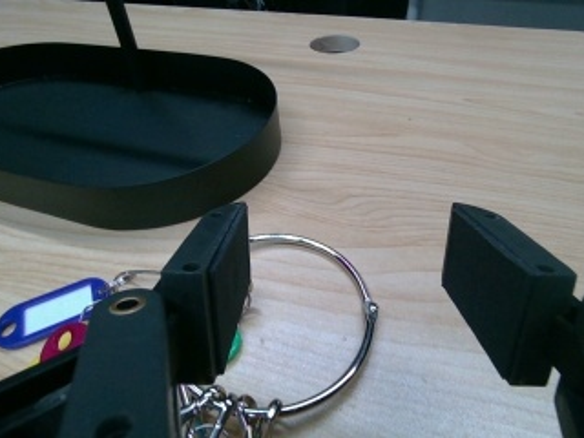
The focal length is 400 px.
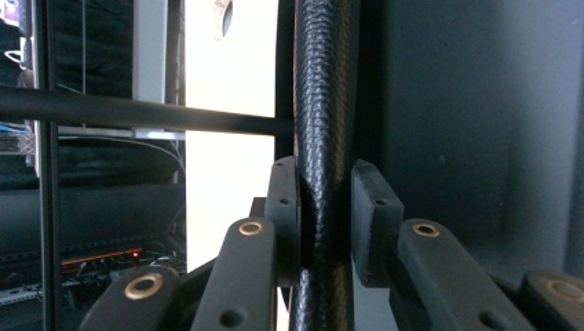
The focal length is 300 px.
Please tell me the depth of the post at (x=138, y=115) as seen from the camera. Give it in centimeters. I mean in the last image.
13.3 centimeters

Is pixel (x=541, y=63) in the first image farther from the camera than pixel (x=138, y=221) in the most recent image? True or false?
false

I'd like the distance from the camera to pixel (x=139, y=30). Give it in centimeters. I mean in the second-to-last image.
44.3 centimeters

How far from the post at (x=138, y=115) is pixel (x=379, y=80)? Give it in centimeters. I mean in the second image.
13.0 centimeters

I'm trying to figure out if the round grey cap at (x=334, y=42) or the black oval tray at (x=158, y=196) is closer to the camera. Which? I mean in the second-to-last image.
the black oval tray

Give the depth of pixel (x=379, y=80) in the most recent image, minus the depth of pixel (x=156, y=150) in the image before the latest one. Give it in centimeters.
-9.4 centimeters

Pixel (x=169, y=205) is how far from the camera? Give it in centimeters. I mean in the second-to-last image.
20.7 centimeters

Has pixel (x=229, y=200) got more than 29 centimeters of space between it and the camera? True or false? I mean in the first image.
false

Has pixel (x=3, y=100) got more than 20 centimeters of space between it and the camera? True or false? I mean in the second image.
false

